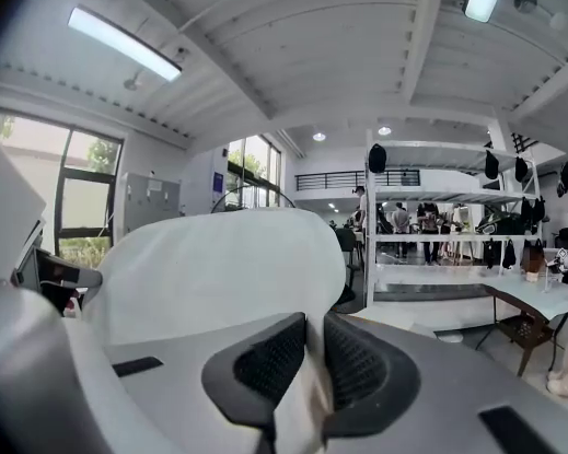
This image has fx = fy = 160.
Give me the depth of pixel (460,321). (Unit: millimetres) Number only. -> 956
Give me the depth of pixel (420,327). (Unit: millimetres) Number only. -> 883
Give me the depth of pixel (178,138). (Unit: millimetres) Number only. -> 2981
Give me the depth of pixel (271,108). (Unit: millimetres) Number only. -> 2388
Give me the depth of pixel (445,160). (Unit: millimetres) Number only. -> 1260
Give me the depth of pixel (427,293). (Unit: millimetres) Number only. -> 1575
